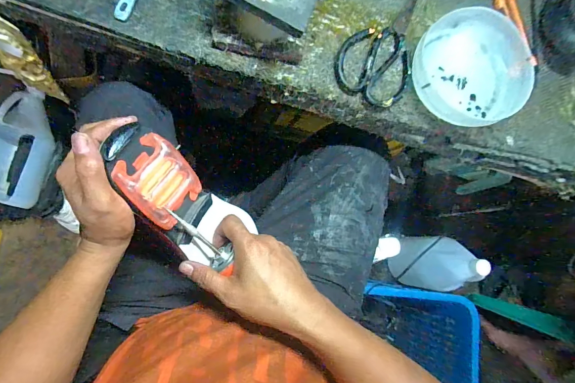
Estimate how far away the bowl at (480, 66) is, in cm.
41.9
